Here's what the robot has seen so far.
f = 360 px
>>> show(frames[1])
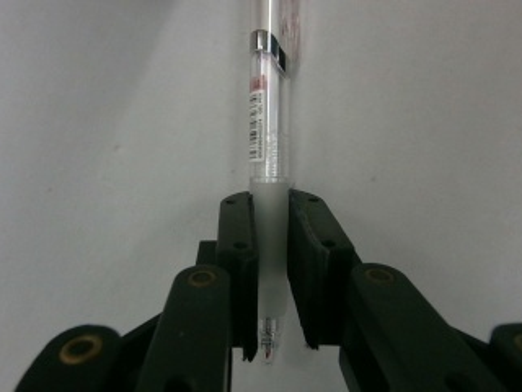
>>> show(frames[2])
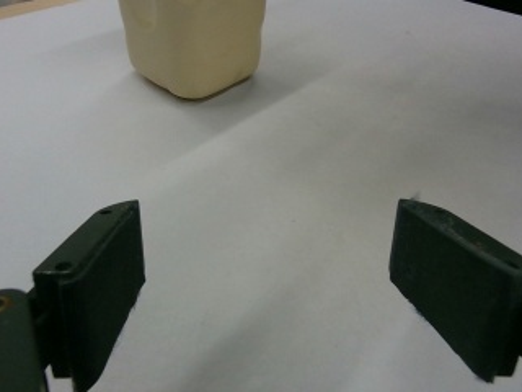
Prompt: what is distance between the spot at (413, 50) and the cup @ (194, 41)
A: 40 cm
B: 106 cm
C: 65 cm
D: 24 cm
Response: D

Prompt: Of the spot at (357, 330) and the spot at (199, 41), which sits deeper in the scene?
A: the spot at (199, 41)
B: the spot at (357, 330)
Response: A

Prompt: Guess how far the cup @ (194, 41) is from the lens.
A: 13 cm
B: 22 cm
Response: B

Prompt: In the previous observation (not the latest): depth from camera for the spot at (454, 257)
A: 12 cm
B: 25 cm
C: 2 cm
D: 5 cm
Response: A

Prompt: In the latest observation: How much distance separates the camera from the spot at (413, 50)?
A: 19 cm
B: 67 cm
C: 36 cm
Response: C

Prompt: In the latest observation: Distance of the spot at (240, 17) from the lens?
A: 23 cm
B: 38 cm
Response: A

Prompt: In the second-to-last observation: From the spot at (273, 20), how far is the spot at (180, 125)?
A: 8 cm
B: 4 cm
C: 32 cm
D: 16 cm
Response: B

